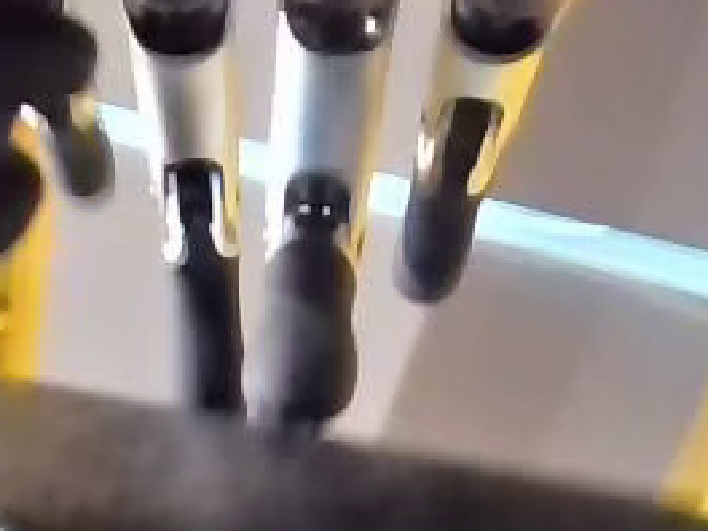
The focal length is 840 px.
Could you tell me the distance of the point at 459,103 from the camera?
0.496 feet

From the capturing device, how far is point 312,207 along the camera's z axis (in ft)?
0.561

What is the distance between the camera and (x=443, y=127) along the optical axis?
0.513 feet

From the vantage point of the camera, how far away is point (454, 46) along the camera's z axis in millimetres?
145

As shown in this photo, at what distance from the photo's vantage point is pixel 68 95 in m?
0.078

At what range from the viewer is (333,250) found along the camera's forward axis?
16.7 centimetres

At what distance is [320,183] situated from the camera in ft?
0.549

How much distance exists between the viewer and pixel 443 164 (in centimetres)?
16.0
